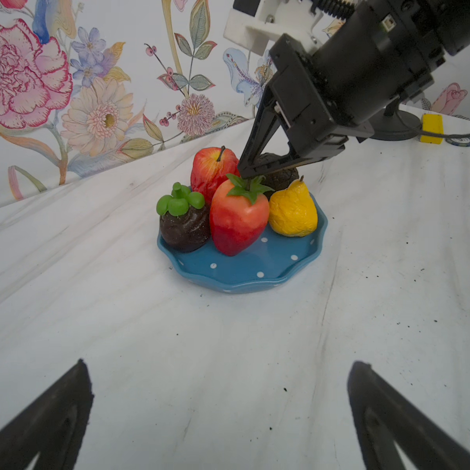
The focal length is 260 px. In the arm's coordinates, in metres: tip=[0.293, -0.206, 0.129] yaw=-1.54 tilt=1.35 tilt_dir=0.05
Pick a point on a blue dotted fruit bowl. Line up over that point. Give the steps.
Blue dotted fruit bowl: at (250, 281)
Where the gripper would land: (235, 463)
Offset right in the image ≈ 0.021 m
Offset up in the image ≈ 0.120 m
Image right, in the arm's axes = (cos(yaw), sin(yaw)) = (cos(-1.54), sin(-1.54)) = (0.031, -1.000)
Image up, in the arm's axes = (-sin(yaw), cos(yaw)) = (1.000, 0.031)
Move = offset right · image right + offset up · image up = 0.021 · (0.031, -1.000) + 0.120 · (1.000, 0.031) = (0.121, -0.017) m
Goal = tip + move = (0.293, -0.206) + (0.121, -0.017) = (0.414, -0.223) m
Length of the move = √(0.121² + (-0.017)²) = 0.122 m
Lined up to begin with (within 0.02 m)? 0.122 ≥ 0.02, so no
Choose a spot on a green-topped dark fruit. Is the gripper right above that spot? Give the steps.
Green-topped dark fruit: at (183, 224)
Where the gripper would land: (235, 463)
Offset right in the image ≈ -0.042 m
Offset up in the image ≈ 0.166 m
Image right, in the arm's axes = (cos(yaw), sin(yaw)) = (cos(-1.54), sin(-1.54)) = (0.031, -1.000)
Image up, in the arm's axes = (-sin(yaw), cos(yaw)) = (1.000, 0.031)
Move = offset right · image right + offset up · image up = -0.042 · (0.031, -1.000) + 0.166 · (1.000, 0.031) = (0.165, 0.047) m
Goal = tip + move = (0.293, -0.206) + (0.165, 0.047) = (0.458, -0.159) m
Length of the move = √(0.165² + 0.047²) = 0.172 m
Lined up (within 0.02 m)? 0.172 ≥ 0.02, so no
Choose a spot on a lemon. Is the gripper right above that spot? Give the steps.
Lemon: at (291, 210)
Where the gripper would land: (235, 463)
Offset right in the image ≈ 0.069 m
Offset up in the image ≈ 0.179 m
Image right, in the arm's axes = (cos(yaw), sin(yaw)) = (cos(-1.54), sin(-1.54)) = (0.031, -1.000)
Image up, in the arm's axes = (-sin(yaw), cos(yaw)) = (1.000, 0.031)
Move = offset right · image right + offset up · image up = 0.069 · (0.031, -1.000) + 0.179 · (1.000, 0.031) = (0.181, -0.063) m
Goal = tip + move = (0.293, -0.206) + (0.181, -0.063) = (0.474, -0.269) m
Length of the move = √(0.181² + (-0.063)²) = 0.192 m
Lined up (within 0.02 m)? 0.192 ≥ 0.02, so no
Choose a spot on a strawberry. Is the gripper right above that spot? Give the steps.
Strawberry: at (238, 219)
Where the gripper would land: (235, 463)
Offset right in the image ≈ 0.013 m
Offset up in the image ≈ 0.159 m
Image right, in the arm's axes = (cos(yaw), sin(yaw)) = (cos(-1.54), sin(-1.54)) = (0.031, -1.000)
Image up, in the arm's axes = (-sin(yaw), cos(yaw)) = (1.000, 0.031)
Move = offset right · image right + offset up · image up = 0.013 · (0.031, -1.000) + 0.159 · (1.000, 0.031) = (0.159, -0.008) m
Goal = tip + move = (0.293, -0.206) + (0.159, -0.008) = (0.452, -0.214) m
Length of the move = √(0.159² + (-0.008)²) = 0.159 m
Lined up (within 0.02 m)? 0.159 ≥ 0.02, so no
